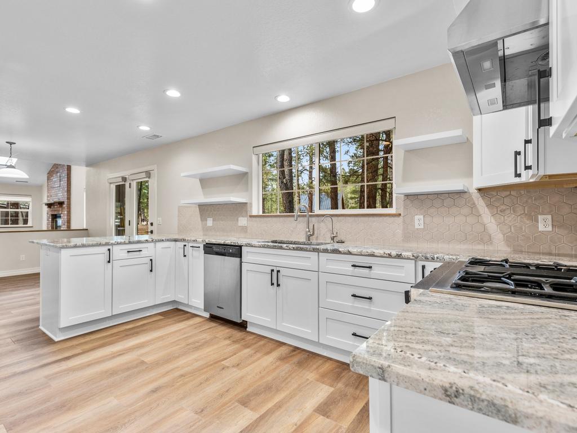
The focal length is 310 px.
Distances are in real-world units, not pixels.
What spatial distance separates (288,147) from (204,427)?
2.78 metres

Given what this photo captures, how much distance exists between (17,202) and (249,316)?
38.0 feet

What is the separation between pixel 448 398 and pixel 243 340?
2.73 meters

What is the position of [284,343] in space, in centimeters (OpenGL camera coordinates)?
(-3, -118, -288)

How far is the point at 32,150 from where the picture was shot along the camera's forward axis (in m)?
5.49

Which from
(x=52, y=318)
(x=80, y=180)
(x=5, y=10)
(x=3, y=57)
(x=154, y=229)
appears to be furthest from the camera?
(x=80, y=180)

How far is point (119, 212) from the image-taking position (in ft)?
20.5

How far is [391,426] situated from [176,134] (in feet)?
15.7

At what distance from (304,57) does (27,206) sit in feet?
40.4

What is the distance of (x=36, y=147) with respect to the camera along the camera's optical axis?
529 cm

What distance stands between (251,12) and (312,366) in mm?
2564

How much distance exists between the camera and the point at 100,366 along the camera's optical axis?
2438 mm

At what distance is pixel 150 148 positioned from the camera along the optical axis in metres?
5.45

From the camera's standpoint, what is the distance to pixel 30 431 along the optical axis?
1.69 meters

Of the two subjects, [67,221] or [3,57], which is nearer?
[3,57]

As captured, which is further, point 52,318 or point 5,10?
point 52,318

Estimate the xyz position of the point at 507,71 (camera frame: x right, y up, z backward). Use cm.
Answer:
(87, 57, -122)

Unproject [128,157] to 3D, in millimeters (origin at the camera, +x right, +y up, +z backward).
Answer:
(-3079, 1142, -5906)

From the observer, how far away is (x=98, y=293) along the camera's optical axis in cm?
317

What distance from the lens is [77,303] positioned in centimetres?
302

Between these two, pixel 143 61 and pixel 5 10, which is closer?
pixel 5 10

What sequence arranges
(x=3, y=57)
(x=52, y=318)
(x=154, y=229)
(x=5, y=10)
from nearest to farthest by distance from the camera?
(x=5, y=10), (x=3, y=57), (x=52, y=318), (x=154, y=229)

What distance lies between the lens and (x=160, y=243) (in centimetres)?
379
